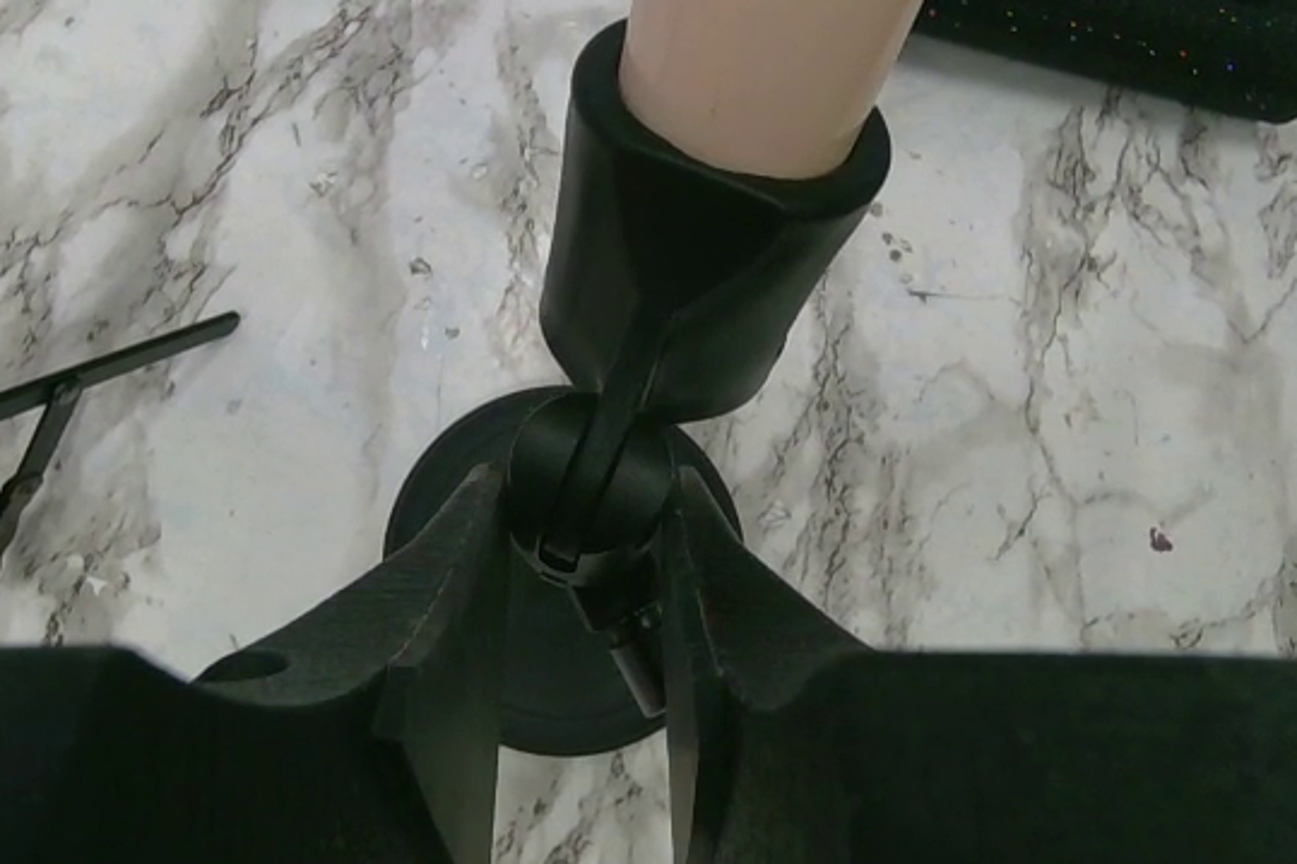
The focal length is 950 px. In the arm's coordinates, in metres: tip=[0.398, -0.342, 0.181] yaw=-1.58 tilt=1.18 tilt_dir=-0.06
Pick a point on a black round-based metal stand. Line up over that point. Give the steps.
Black round-based metal stand: pixel (566, 706)
Going straight down, the gripper lands at: (588, 489)
Error right in the image ≈ 0.004 m
Error up in the image ≈ -0.039 m
Image right, in the arm's axes = (cos(yaw), sin(yaw)) = (cos(-1.58), sin(-1.58)) = (-0.009, -1.000)
Image up, in the arm's axes = (-sin(yaw), cos(yaw)) = (1.000, -0.009)
Move = error right × image right + error up × image up = 0.004 × (-0.009, -1.000) + (-0.039) × (1.000, -0.009) = (-0.039, -0.004) m
New position = tip + move = (0.398, -0.342) + (-0.039, -0.004) = (0.359, -0.346) m
Distance to move = √((-0.039)² + (-0.004)²) = 0.039 m
Lined up already (within 0.02 m)? 0.039 ≥ 0.02, so no
